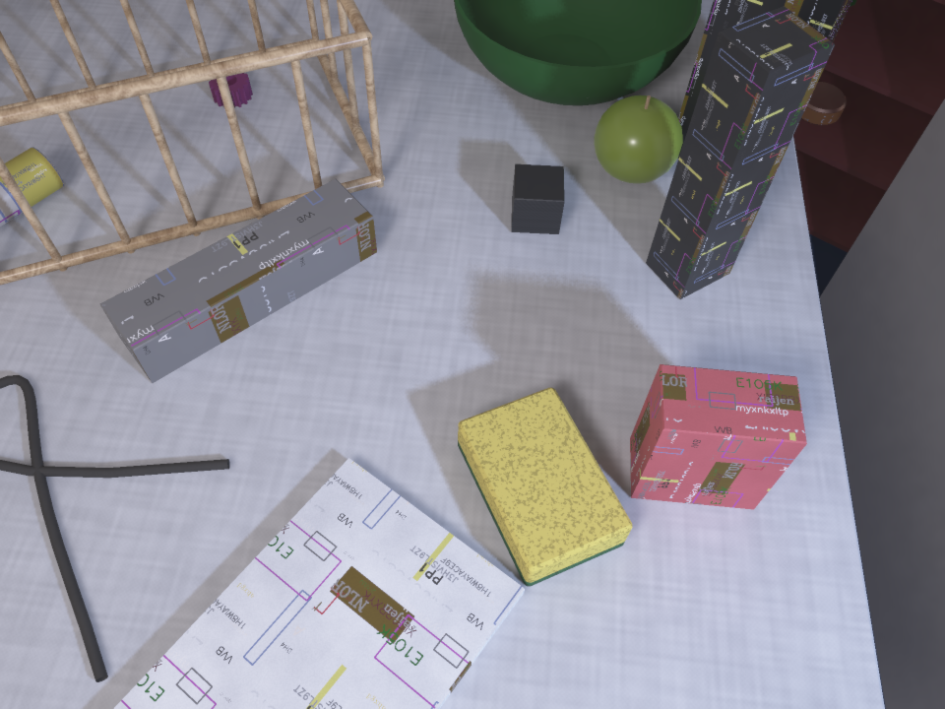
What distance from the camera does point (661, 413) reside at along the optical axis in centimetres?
41.5

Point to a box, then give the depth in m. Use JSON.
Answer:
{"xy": [735, 145], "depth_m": 0.446}

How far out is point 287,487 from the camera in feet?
1.565

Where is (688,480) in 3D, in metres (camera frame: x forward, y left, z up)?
(0.451, -0.120, -0.070)

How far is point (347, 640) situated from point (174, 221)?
33.2 centimetres

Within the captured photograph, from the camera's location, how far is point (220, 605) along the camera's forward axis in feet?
1.410

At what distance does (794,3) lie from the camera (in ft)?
1.645

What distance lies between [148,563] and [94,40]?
48.0 centimetres

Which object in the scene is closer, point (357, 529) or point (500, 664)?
point (500, 664)

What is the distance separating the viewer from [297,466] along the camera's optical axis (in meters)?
0.485

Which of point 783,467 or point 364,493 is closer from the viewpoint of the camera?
point 783,467

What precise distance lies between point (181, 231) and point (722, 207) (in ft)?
1.193

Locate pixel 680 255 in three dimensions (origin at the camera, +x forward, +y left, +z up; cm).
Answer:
(53.6, -13.7, 6.5)

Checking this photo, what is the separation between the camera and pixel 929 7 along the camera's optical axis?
1.403 m

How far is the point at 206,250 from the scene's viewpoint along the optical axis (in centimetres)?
52.4

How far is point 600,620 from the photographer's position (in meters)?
0.439

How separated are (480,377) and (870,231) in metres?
1.015
